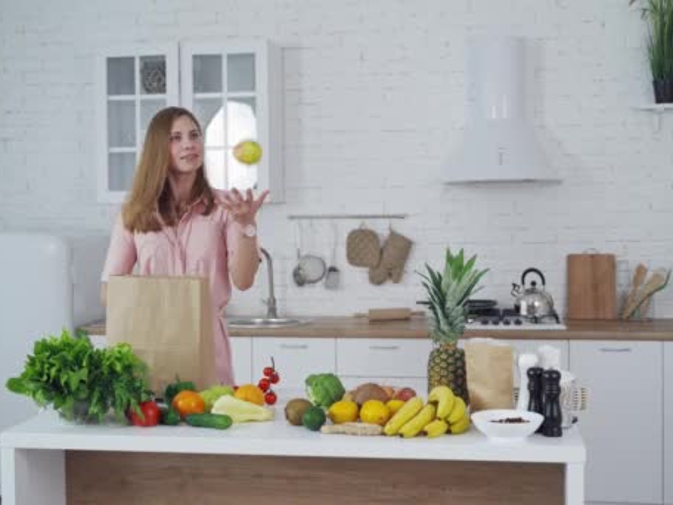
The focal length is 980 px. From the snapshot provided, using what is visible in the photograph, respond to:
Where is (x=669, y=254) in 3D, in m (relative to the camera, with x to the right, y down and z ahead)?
(1.76, 0.01, 5.21)

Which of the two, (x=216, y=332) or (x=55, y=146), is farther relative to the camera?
(x=55, y=146)

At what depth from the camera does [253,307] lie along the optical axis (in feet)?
18.2

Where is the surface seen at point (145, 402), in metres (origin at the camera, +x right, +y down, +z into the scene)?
(-0.50, 0.39, 2.55)

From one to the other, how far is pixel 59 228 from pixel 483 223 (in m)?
2.44

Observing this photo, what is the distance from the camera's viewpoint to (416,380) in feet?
15.6

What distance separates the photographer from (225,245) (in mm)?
3139

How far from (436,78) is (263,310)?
161cm

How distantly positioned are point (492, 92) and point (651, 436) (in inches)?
74.6

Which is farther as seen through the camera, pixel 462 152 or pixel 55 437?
pixel 462 152

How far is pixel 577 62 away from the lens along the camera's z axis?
523cm

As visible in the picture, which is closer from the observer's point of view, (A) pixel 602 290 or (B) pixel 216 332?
(B) pixel 216 332

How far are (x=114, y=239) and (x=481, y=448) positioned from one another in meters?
1.47

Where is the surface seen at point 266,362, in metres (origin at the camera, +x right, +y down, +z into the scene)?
(-0.35, 0.55, 4.89)

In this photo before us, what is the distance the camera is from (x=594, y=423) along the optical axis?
182 inches

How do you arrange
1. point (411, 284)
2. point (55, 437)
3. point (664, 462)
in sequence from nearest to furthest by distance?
point (55, 437), point (664, 462), point (411, 284)

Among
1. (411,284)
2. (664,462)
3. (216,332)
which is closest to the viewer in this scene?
(216,332)

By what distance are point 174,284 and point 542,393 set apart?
999mm

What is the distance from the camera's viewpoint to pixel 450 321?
2.70m

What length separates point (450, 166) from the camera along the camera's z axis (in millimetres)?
5111

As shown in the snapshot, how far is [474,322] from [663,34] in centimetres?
177

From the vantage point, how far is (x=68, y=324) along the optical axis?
497cm

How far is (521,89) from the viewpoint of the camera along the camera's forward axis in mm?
5144
